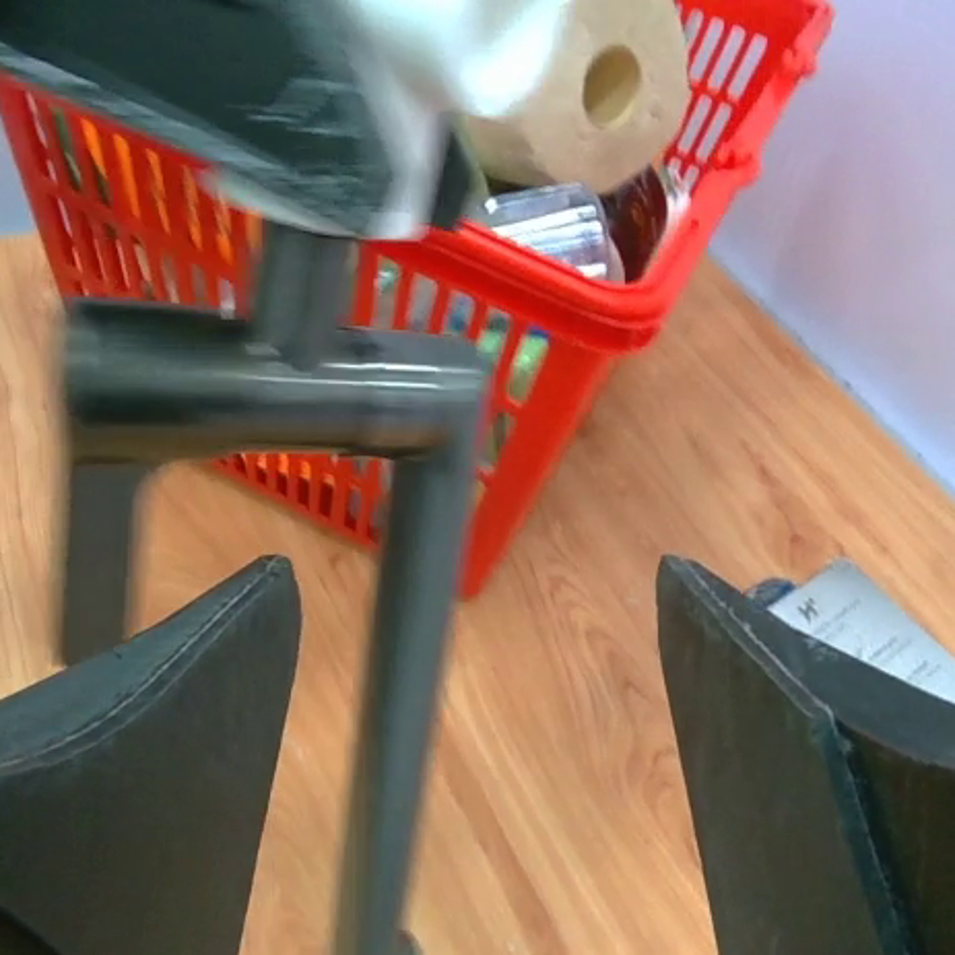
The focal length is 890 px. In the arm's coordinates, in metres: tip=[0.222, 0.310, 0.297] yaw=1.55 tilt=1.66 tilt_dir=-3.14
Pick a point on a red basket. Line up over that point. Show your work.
Red basket: at (143, 236)
Going straight down, the gripper lands at: (384, 792)
Error right in the picture ≈ -0.125 m
Error up in the picture ≈ 0.255 m
Picture right, in the arm's axes = (cos(yaw), sin(yaw)) = (cos(1.55), sin(1.55)) = (0.021, 1.000)
Picture up, in the arm's axes = (-sin(yaw), cos(yaw)) = (-1.000, 0.021)
Move = error right * picture right + error up * picture up = -0.125 * (0.021, 1.000) + 0.255 * (-1.000, 0.021) = (-0.258, -0.120) m
Goal = tip + move = (0.222, 0.310) + (-0.258, -0.120) = (-0.036, 0.190) m
Distance to move = sqrt((-0.258)^2 + (-0.120)^2) = 0.285 m
Lined up before the move (within 0.02 m)? 0.285 >= 0.02, so no
